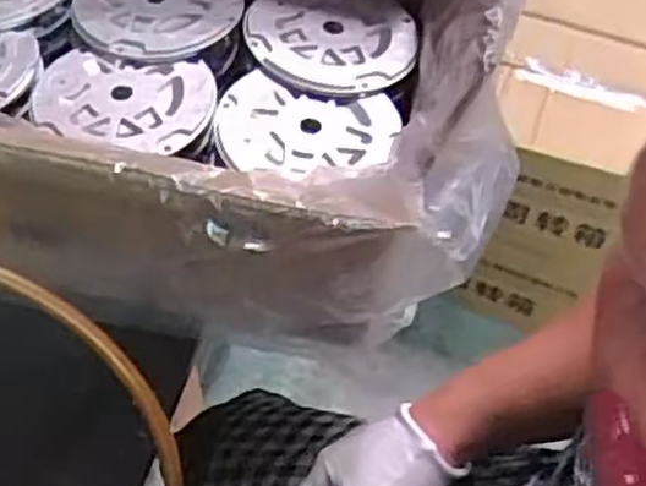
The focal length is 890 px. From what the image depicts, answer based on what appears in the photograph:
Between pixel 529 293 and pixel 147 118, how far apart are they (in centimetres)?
90.4

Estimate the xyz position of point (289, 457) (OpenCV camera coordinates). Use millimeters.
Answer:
(-27, 168, 697)

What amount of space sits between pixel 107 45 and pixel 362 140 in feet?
0.700

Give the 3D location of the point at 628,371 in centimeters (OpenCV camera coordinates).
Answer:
(3.4, 1.5, 10.5)

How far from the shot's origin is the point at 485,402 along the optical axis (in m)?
0.556

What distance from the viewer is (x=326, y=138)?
65.0cm

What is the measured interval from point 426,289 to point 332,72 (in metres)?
0.228

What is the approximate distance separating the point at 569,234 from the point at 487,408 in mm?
792

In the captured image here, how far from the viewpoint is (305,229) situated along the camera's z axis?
1.546 ft

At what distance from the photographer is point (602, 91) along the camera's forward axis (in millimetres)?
1240

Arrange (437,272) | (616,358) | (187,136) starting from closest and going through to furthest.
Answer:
(616,358) < (437,272) < (187,136)

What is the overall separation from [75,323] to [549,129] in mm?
861

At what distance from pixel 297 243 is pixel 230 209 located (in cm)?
4.0

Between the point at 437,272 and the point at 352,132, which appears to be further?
the point at 352,132

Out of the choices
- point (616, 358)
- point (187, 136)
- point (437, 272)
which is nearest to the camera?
point (616, 358)

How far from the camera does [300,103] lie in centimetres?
66.3

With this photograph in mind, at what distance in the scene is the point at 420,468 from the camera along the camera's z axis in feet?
1.772

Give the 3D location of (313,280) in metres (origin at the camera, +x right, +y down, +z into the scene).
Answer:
(-0.006, 0.021, 0.502)

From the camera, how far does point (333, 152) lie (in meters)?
0.648

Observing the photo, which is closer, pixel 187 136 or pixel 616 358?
pixel 616 358

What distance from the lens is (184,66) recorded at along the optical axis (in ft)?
2.222

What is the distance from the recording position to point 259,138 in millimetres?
641
